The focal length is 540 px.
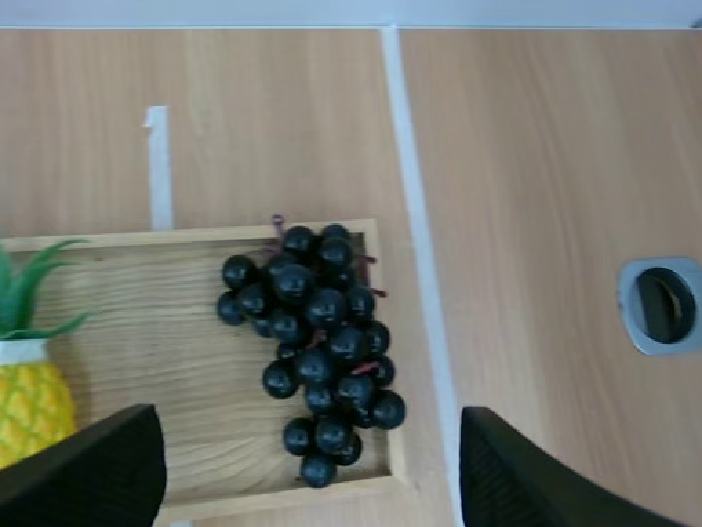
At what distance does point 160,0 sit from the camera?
35.0 centimetres

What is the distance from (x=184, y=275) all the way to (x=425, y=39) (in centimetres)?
24.2

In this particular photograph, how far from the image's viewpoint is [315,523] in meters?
0.31

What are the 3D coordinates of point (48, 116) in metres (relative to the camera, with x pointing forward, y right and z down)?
(0.346, -0.191, -0.093)

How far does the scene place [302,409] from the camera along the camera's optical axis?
1.031 ft

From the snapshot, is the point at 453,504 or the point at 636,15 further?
the point at 636,15

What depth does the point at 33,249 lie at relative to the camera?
0.30 meters

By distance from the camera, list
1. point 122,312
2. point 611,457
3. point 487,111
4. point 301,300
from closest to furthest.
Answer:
point 301,300
point 122,312
point 611,457
point 487,111

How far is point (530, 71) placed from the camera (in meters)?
0.40

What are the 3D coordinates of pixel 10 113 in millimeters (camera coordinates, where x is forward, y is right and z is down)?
(344, -213, -93)

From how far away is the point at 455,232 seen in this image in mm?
363

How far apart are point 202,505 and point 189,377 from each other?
7.1cm

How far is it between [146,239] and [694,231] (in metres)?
0.38

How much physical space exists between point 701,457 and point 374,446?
0.746 ft

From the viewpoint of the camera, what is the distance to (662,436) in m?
0.35

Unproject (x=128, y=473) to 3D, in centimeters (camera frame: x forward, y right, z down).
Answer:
(10.3, -4.3, 4.1)

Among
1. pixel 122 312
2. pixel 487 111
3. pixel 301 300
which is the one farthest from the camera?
pixel 487 111

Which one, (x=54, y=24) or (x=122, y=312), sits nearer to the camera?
(x=122, y=312)

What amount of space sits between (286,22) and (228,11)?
0.04 meters

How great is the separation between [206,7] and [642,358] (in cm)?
37.7

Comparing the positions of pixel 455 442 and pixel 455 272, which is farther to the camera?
pixel 455 272

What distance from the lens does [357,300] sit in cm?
28.0

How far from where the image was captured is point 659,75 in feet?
1.36
